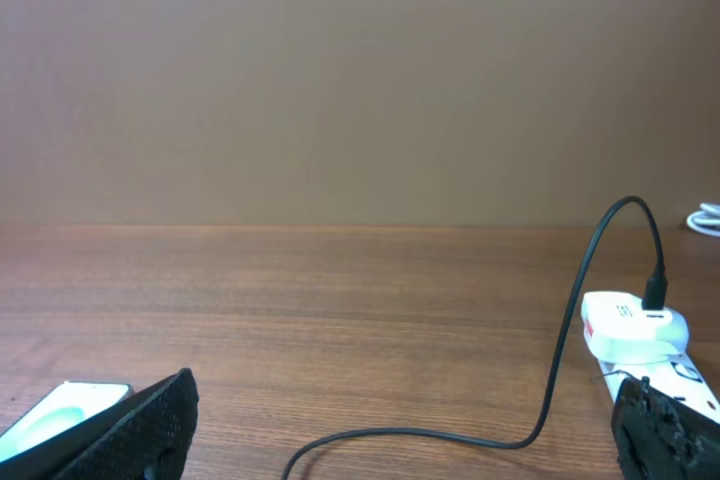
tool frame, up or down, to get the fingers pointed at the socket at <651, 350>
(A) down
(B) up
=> A
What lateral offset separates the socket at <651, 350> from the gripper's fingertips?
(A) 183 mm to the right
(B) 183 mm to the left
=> A
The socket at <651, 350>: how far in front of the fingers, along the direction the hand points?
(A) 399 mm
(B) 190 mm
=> B
